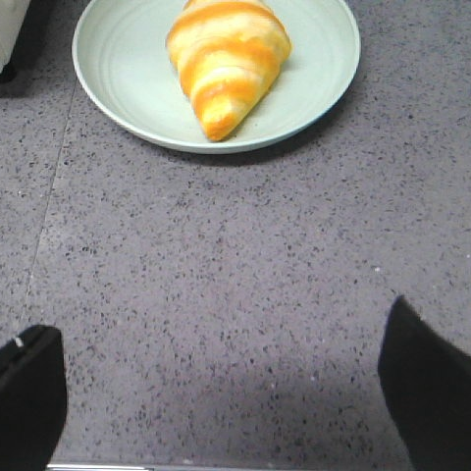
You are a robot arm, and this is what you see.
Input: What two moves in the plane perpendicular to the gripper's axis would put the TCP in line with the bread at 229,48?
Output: 0.007 metres right and 0.067 metres up.
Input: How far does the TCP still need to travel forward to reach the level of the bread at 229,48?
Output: 0.226 metres.
